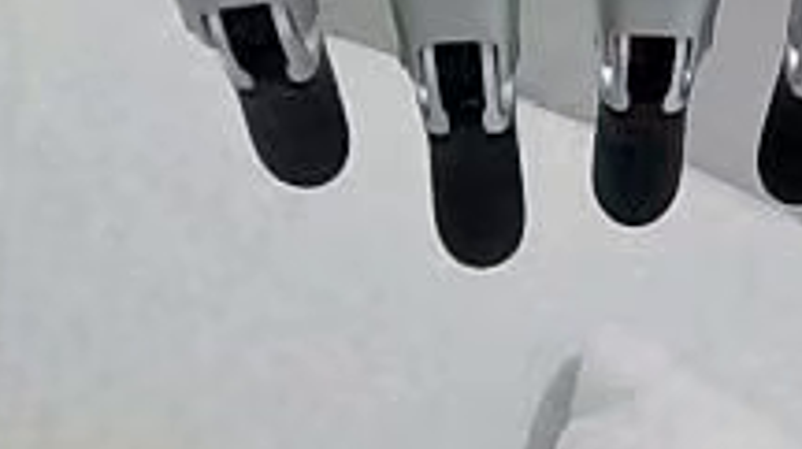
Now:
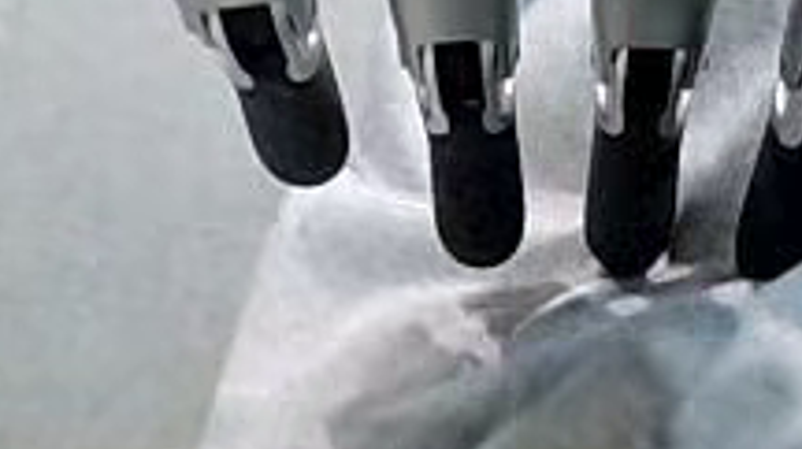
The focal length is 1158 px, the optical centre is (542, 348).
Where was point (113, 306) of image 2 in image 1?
out of view
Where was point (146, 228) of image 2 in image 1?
out of view
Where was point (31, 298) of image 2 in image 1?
out of view
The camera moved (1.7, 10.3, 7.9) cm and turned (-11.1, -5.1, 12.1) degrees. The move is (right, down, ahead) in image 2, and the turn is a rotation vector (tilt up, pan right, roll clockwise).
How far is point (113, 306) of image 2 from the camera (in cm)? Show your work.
Same point in image 1: out of view, so can't triangulate
Depth by eye ≈ 28.9 cm
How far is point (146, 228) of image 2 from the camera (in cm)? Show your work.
Same point in image 1: out of view, so can't triangulate
Depth by eye ≈ 28.7 cm
